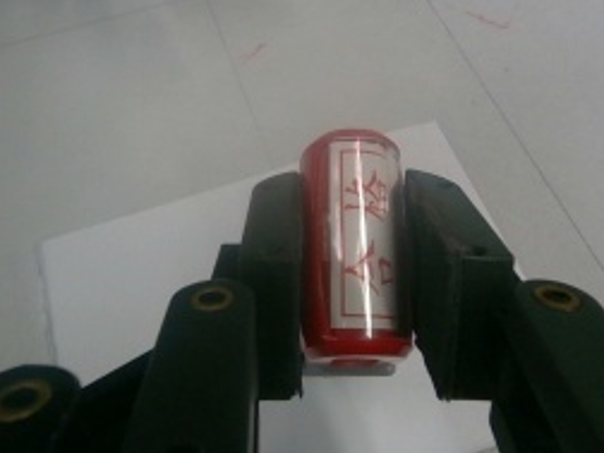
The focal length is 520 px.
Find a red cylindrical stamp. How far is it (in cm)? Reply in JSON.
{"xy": [358, 336], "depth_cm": 8.7}
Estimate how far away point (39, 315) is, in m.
0.166
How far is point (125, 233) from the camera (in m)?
0.179
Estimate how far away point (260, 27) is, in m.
0.222
